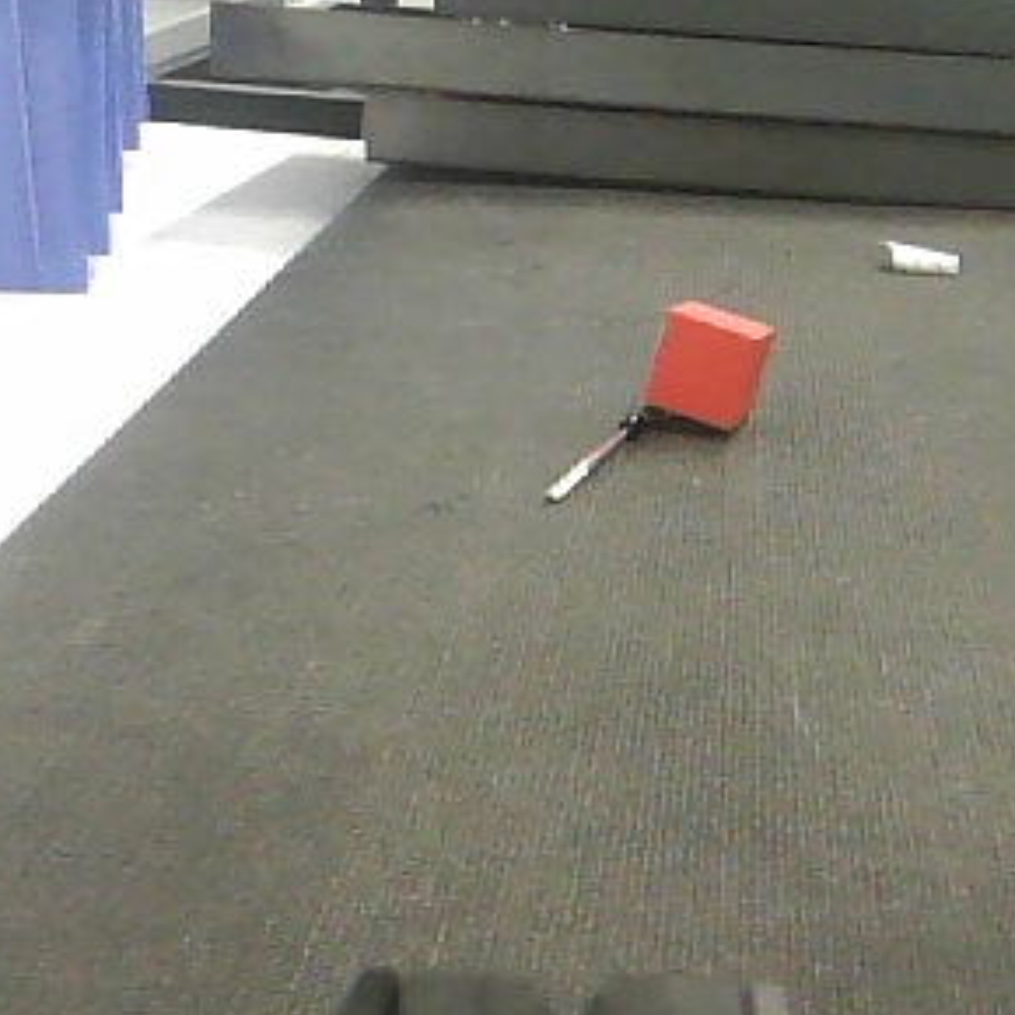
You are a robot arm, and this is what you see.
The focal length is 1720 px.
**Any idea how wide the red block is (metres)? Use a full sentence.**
For the red block, the width is 0.037 meters.

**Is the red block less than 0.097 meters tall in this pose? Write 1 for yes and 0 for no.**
1

